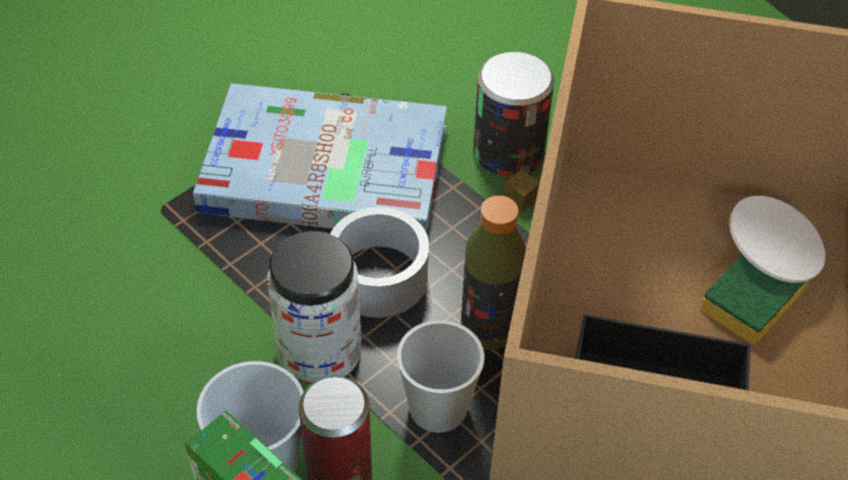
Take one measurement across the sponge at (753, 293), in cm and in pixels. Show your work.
True span ≈ 6.4 cm
Opposite edges: (727, 269), (779, 317)
Span in the image = sqrt((779 - 727)^2 + (317 - 269)^2) = 71 px
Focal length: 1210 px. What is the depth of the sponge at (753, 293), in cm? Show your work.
Depth = focal length * true span / span in the image = 1210 * 6.4 / 71 = 109.1 cm
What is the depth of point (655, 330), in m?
1.038
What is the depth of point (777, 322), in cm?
111.1
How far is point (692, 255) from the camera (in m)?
1.160
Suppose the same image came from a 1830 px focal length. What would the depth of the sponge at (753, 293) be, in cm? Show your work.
Depth = focal length * true span / span in the image = 1830 * 6.4 / 71 = 165.0 cm
